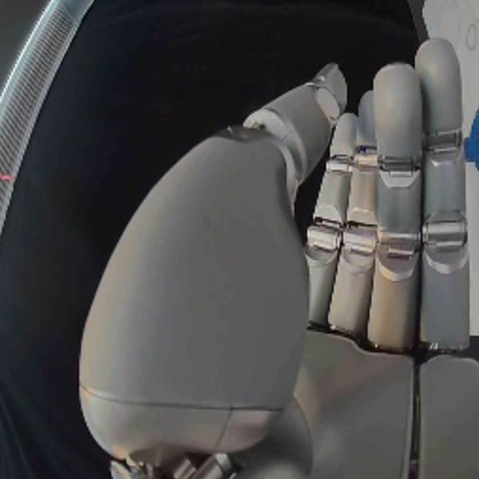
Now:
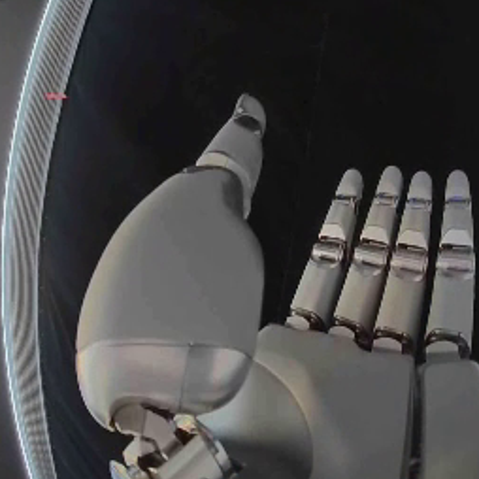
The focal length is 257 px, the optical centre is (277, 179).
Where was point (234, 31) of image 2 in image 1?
[184, 122]
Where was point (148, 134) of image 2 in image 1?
[100, 223]
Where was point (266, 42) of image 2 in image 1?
[214, 132]
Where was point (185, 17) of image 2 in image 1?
[138, 110]
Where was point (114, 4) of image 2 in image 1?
[70, 93]
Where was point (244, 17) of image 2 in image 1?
[193, 110]
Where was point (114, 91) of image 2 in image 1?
[67, 179]
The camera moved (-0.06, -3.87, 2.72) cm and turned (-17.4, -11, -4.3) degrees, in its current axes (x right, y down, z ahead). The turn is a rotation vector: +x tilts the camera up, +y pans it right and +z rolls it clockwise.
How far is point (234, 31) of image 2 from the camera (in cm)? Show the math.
In image 1: (184, 122)
Lens distortion: too large to triangulate
Depth by eye ≈ 68.0 cm
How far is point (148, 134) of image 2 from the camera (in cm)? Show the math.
In image 1: (100, 223)
Lens distortion: too large to triangulate
Depth by eye ≈ 75.9 cm
